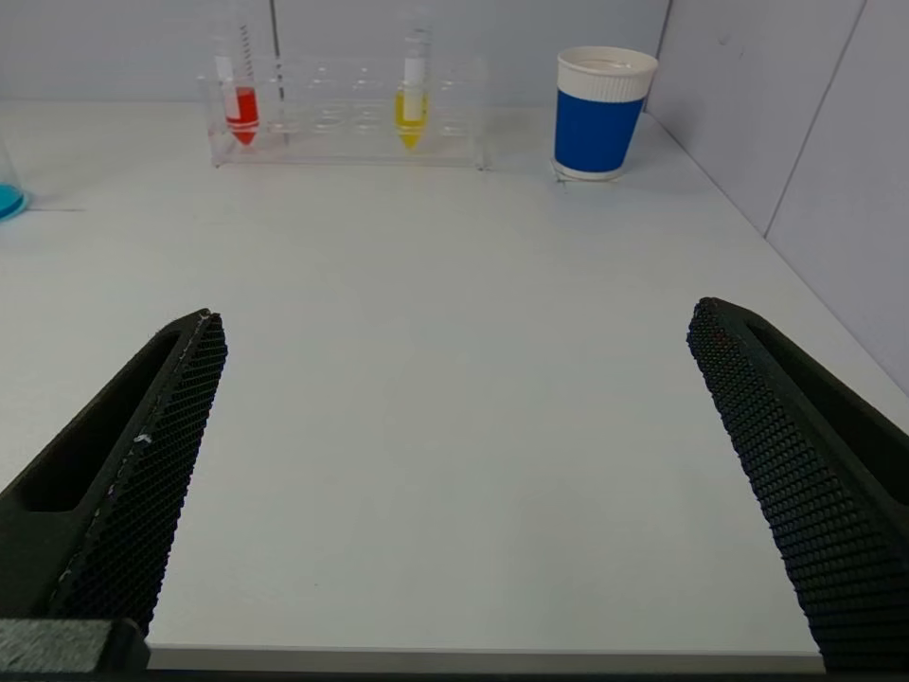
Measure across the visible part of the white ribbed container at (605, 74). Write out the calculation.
Actual size ≈ 10.8 cm
Edge pixels: (602, 179), (608, 47)
Apparent size = √((608 − 602)² + (179 − 47)²) = 132 px
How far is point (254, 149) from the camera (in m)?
0.540
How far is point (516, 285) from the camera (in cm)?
38.9
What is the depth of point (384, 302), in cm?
37.4
